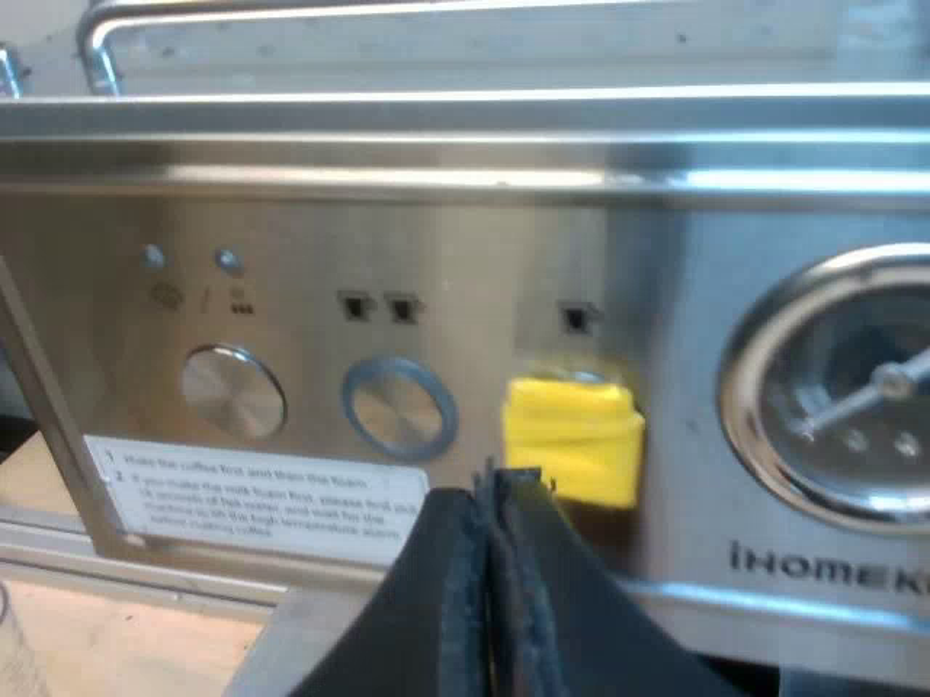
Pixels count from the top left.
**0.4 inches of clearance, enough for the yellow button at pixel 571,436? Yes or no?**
No

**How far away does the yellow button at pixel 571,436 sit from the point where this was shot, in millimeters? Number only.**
134

